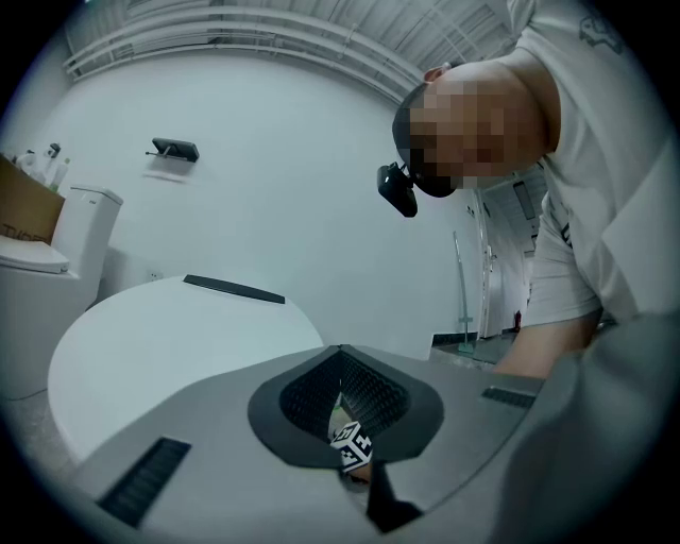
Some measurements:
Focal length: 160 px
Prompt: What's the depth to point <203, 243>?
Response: Roughly 0.549 m.

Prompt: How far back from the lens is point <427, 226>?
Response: Roughly 1.084 m.

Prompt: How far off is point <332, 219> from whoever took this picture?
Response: Roughly 0.787 m.

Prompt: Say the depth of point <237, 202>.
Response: Roughly 0.616 m.

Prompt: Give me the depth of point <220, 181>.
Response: Roughly 0.587 m.

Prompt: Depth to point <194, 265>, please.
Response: Roughly 0.529 m.

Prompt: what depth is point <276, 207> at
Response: Roughly 0.685 m.

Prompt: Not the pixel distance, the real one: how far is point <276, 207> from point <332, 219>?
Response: Roughly 0.273 m.

